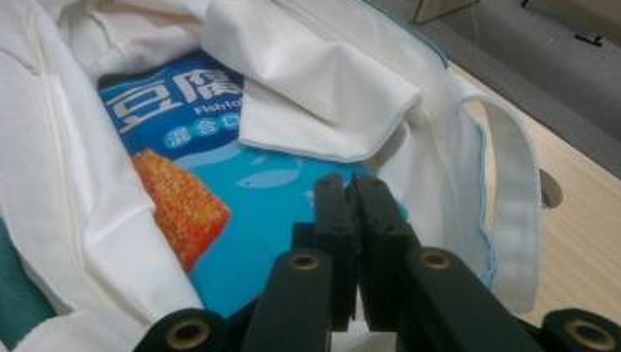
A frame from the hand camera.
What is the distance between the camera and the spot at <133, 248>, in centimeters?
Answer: 14.0 centimeters
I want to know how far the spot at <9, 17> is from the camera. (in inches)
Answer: 7.6 inches
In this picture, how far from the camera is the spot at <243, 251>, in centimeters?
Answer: 14.9 centimeters
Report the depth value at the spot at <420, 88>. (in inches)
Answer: 8.1 inches
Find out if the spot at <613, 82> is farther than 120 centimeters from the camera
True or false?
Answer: True
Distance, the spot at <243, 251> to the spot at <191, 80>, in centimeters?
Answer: 13.3 centimeters
